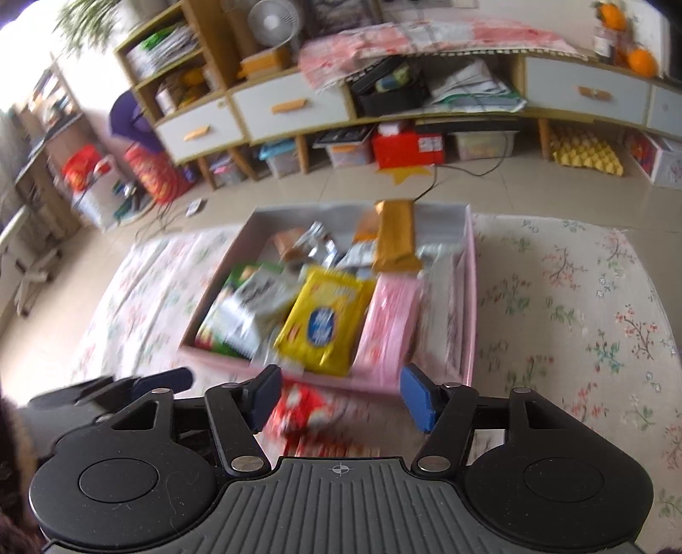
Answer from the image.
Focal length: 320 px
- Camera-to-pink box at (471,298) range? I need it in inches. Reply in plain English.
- 9.3 inches, roughly.
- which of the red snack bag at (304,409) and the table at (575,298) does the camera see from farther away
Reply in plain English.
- The table is more distant.
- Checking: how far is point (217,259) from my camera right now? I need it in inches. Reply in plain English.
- Close to 16.0 inches.
